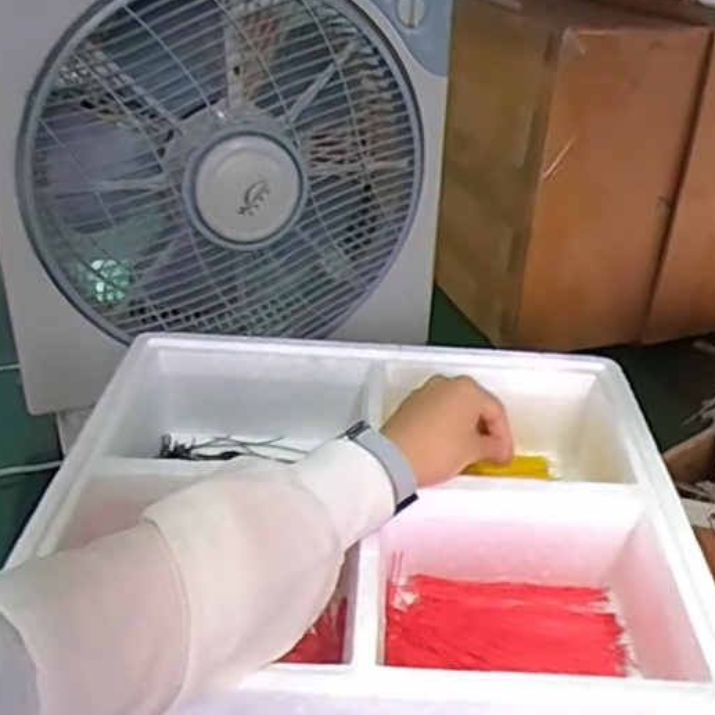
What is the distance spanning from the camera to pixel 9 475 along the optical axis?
674 millimetres

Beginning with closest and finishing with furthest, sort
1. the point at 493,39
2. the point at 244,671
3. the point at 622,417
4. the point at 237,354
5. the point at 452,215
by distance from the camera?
the point at 244,671
the point at 622,417
the point at 237,354
the point at 493,39
the point at 452,215

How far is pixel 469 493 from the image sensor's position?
522mm

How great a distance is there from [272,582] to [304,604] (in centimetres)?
3.2

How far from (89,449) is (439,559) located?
0.241 meters

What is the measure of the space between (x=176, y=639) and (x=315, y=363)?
1.073 ft

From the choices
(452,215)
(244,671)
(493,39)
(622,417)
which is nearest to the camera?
(244,671)

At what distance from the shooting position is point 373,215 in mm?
704

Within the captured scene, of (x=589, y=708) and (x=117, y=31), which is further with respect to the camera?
(x=117, y=31)

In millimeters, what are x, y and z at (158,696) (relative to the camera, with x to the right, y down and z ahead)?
(-83, 142, 345)

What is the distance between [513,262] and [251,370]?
12.22 inches

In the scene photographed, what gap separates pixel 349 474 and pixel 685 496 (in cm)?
25.5

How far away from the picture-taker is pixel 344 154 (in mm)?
675

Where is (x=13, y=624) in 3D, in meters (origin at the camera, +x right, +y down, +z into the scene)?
(-0.133, 0.103, 0.319)

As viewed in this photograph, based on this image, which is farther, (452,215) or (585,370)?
(452,215)

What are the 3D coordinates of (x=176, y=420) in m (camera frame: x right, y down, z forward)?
(-0.151, 0.052, 0.676)

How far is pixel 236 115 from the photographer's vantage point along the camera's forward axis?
0.634m

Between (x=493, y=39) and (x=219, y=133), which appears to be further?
(x=493, y=39)

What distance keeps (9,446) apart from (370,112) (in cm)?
46.4

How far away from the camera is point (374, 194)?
2.278ft

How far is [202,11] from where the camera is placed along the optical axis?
602mm

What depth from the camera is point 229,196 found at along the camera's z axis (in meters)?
0.616

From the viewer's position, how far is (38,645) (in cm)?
31.5
